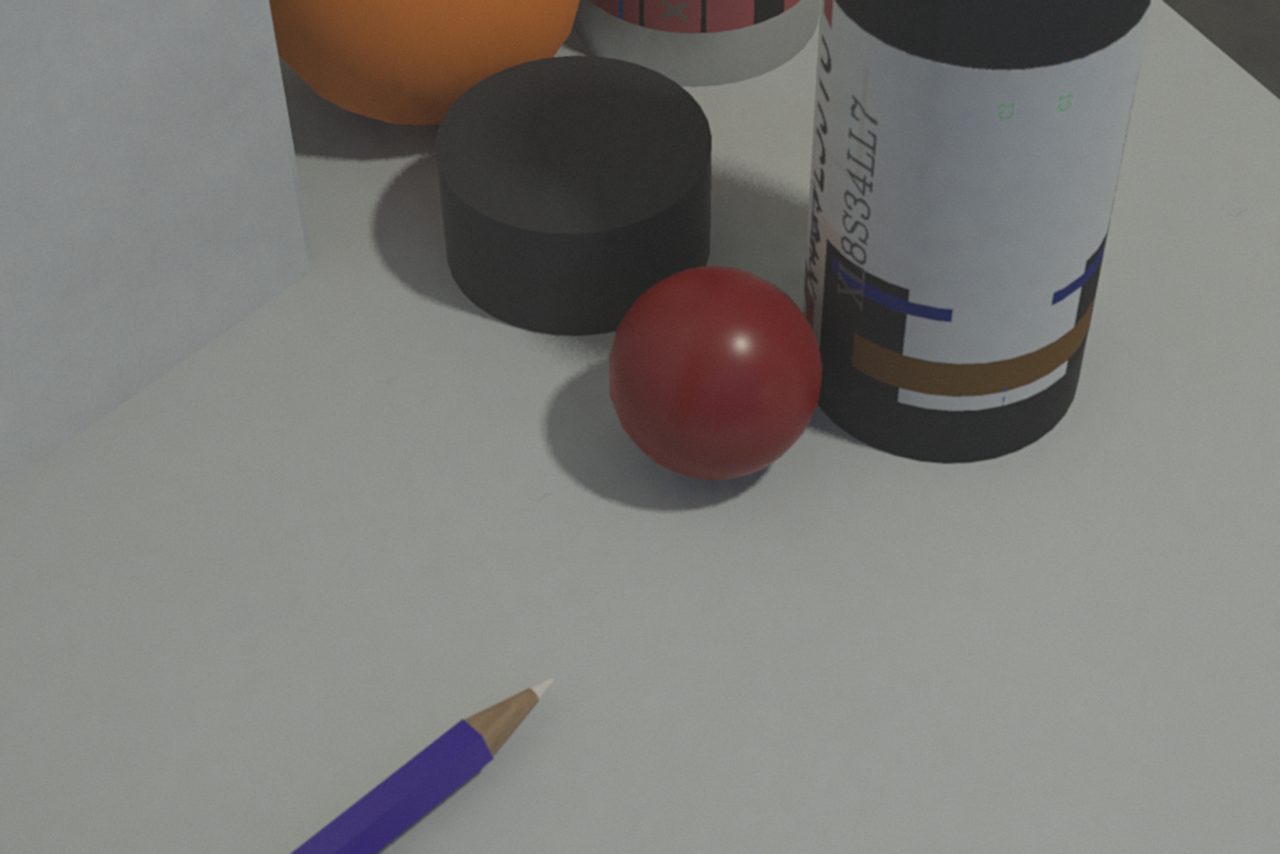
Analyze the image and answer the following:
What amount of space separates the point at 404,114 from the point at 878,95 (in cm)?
13.8

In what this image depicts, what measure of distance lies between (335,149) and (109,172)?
0.303 feet

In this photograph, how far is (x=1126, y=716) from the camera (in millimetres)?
374

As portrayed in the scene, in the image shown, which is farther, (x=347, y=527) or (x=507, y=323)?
(x=507, y=323)

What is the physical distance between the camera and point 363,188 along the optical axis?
471 mm

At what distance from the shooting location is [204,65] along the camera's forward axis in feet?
1.31

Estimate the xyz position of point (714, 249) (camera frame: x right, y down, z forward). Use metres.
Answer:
(0.016, -0.037, 0.456)

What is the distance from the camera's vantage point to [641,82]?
0.45m

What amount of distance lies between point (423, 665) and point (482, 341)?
0.08 meters

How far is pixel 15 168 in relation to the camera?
1.233ft

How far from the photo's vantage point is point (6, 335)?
39.4 cm

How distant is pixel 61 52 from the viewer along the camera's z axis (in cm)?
37.1

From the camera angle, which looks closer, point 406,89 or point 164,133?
point 164,133

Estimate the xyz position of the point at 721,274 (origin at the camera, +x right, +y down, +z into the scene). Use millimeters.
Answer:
(15, -28, 395)

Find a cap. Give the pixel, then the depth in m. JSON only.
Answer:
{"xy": [573, 191], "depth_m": 0.427}

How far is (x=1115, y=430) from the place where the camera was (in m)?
0.42

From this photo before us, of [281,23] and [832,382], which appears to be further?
[281,23]

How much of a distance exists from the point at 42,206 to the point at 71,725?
92 mm
